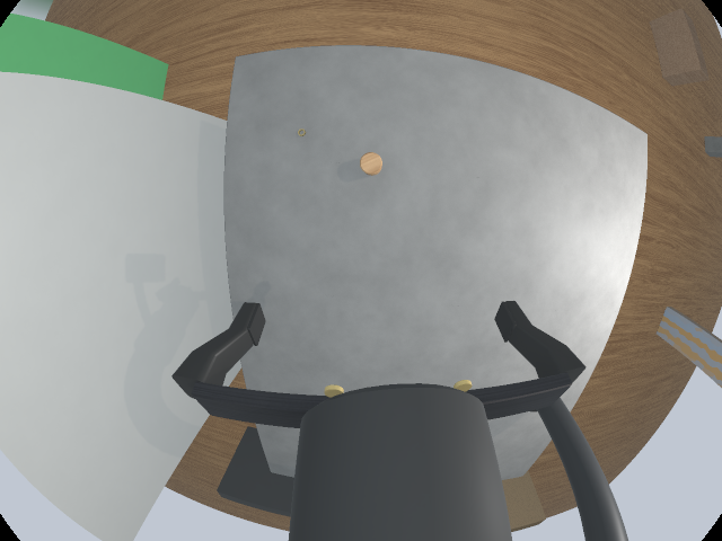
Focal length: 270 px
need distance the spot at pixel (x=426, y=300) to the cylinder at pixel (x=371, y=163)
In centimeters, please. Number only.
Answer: 21.2
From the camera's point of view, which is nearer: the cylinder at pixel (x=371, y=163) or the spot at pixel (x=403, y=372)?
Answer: cylinder at pixel (x=371, y=163)
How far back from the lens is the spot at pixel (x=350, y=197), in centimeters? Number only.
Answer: 35.6
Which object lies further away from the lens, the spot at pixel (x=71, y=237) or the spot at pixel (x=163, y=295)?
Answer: spot at pixel (x=163, y=295)
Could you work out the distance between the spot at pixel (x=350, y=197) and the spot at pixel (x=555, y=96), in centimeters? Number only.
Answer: 36.6
